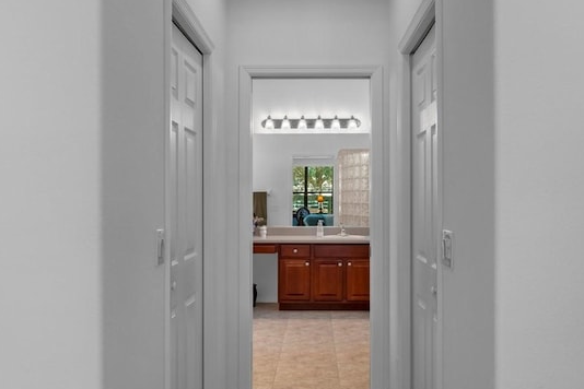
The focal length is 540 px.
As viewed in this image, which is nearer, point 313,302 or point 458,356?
point 458,356

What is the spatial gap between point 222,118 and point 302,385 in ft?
5.94

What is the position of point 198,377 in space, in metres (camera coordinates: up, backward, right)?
(-0.92, -2.76, -0.47)

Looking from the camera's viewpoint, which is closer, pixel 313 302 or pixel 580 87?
pixel 580 87

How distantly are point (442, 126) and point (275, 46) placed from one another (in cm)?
164

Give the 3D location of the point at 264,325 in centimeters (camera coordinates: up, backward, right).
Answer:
(-125, -522, -26)

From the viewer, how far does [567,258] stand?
1.28 metres

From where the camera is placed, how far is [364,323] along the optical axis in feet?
17.0

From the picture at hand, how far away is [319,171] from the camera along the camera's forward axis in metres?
6.27

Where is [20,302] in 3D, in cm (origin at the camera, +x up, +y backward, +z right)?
(-26, -133, -65)

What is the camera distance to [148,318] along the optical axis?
1.70 metres

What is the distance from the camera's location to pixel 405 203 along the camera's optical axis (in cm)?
278

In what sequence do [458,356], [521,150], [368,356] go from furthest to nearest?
[368,356], [458,356], [521,150]

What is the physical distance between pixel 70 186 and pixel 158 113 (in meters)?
0.54

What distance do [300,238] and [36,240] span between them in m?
4.56

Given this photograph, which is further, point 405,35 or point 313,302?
point 313,302

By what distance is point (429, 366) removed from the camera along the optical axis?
2.33 m

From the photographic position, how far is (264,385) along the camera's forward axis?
11.7ft

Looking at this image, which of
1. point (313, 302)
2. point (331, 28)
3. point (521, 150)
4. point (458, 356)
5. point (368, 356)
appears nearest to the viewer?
point (521, 150)

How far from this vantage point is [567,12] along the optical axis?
1.28 m

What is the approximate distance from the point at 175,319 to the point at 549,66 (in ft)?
5.62

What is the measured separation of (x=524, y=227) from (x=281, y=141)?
5160 mm

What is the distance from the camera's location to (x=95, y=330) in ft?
4.36
